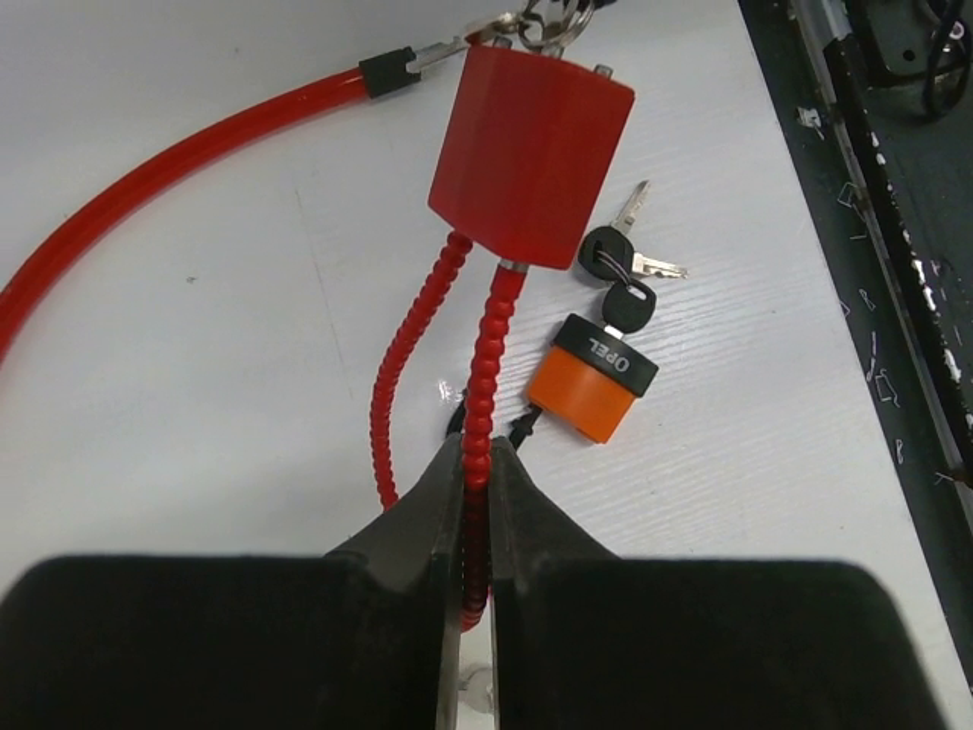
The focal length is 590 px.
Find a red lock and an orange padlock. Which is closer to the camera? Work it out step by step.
Red lock: at (538, 120), depth ≈ 8.9 cm
Orange padlock: at (593, 376), depth ≈ 25.2 cm
Depths: 8.9 < 25.2
Answer: red lock
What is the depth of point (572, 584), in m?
0.033
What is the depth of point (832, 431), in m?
0.282
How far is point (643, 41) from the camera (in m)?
0.292
